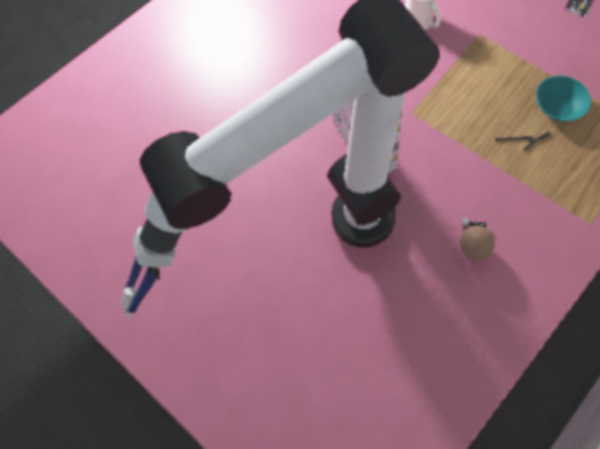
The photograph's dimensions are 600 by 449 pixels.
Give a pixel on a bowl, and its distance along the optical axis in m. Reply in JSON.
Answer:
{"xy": [563, 98], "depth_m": 1.439}

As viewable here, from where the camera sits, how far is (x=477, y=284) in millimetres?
1291

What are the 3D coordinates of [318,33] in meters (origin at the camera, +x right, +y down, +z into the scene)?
(0.043, -0.445, 1.568)

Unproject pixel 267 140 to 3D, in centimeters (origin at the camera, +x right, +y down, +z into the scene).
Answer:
(-4.4, -11.4, 92.8)

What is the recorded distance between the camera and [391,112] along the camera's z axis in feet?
3.203

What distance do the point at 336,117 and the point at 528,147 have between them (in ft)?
1.350

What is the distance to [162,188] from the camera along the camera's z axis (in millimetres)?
959

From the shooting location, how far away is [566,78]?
1.424 metres

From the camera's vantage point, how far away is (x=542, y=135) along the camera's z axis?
1.404 metres

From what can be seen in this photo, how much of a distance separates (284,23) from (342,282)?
0.656m

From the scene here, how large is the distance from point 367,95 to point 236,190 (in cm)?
53.0

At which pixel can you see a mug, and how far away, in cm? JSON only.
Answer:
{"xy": [423, 6], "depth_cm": 147.4}

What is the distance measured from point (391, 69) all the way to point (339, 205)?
0.522 meters

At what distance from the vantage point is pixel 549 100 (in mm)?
1440

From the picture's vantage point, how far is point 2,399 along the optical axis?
1897mm

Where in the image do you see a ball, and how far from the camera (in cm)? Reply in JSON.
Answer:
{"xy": [477, 243], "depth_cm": 125.7}

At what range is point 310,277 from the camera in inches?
52.17
